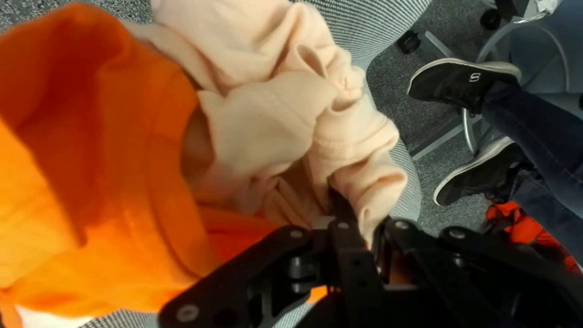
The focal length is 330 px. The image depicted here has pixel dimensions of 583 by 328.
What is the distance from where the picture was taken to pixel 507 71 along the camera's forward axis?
2.960 ft

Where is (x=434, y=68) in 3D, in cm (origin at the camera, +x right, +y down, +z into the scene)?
(42.8, -29.4, 101.1)

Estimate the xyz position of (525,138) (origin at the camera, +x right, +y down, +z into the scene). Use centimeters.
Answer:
(55.7, -6.5, 80.1)

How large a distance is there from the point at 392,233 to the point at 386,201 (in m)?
0.02

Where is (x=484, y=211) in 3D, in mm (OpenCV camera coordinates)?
(811, 194, 1419)

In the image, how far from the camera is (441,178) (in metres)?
1.30

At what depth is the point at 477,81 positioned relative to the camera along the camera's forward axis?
3.085ft

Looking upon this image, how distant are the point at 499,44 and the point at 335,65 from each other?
1306mm

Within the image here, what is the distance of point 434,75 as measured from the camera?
102.3 centimetres

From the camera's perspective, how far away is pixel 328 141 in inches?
6.13

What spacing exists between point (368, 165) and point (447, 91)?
99.1 cm

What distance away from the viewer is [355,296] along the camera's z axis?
0.08 meters

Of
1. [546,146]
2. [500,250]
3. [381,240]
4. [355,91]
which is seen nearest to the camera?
[500,250]

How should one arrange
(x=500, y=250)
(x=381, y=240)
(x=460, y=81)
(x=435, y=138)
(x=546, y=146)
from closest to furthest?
(x=500, y=250) < (x=381, y=240) < (x=546, y=146) < (x=460, y=81) < (x=435, y=138)

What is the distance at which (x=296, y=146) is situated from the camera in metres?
0.16

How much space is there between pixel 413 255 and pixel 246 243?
0.07 m

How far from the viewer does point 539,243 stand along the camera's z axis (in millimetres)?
1253

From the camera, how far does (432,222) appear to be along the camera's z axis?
1.35m

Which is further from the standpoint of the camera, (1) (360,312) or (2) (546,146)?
(2) (546,146)

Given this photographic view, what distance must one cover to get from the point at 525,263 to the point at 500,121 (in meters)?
0.92

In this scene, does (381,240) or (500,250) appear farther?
(381,240)

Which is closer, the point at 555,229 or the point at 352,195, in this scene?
the point at 352,195

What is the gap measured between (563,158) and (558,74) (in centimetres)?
53.7
